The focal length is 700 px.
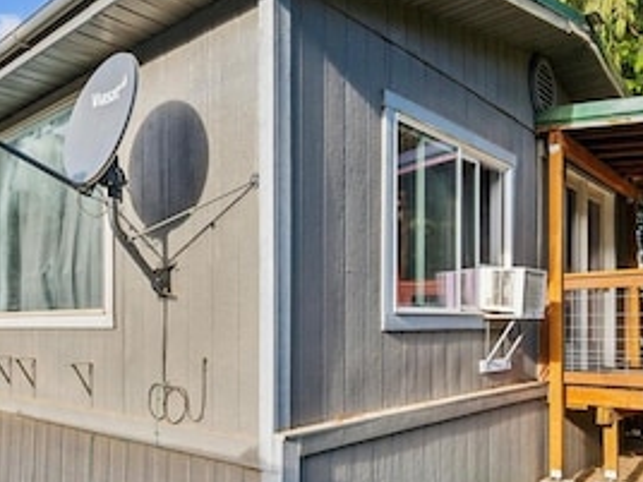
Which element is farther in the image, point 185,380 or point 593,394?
point 593,394

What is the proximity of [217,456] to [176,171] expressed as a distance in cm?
162

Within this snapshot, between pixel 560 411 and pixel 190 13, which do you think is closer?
pixel 190 13

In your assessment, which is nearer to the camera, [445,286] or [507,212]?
[445,286]

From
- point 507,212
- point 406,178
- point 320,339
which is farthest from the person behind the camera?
point 507,212

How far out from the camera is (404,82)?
4.45 m

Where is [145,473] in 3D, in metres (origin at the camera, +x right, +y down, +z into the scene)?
(-1.02, 1.34, 3.82)

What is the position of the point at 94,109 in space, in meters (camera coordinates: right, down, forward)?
(-1.30, -0.74, 3.95)

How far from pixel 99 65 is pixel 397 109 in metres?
1.83

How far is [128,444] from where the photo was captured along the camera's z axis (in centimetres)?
398

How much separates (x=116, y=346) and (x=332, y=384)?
4.85ft

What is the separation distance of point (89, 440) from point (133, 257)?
4.07 feet

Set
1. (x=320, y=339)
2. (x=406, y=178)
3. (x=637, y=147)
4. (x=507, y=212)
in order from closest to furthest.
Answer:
(x=320, y=339) → (x=406, y=178) → (x=507, y=212) → (x=637, y=147)

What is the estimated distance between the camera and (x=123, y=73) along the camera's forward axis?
3816 millimetres

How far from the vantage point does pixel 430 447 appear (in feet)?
14.2

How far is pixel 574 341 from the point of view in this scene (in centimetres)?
607

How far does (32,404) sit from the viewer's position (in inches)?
191

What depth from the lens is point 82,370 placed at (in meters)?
4.49

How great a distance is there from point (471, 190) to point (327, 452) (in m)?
2.44

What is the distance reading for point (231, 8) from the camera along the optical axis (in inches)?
147

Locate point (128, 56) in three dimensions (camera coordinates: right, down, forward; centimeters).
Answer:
(-107, -100, 386)

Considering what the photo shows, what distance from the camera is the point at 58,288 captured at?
485cm

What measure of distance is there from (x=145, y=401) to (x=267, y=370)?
1.11m
